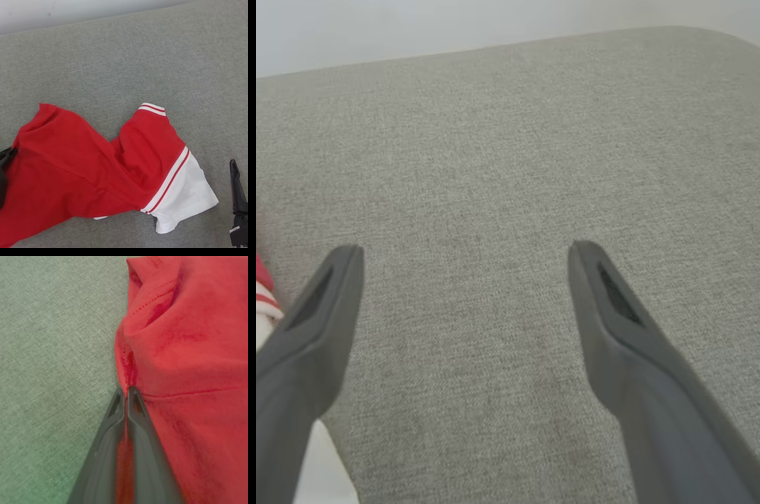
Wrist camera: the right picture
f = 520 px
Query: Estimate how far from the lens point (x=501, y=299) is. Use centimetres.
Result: Roughly 19.7 cm.
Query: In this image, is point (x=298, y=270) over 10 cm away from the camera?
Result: Yes.
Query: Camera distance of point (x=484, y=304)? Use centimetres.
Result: Roughly 19.5 cm.
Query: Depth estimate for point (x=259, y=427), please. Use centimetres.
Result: Roughly 6.7 cm.
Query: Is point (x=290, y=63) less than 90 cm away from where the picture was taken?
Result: Yes.
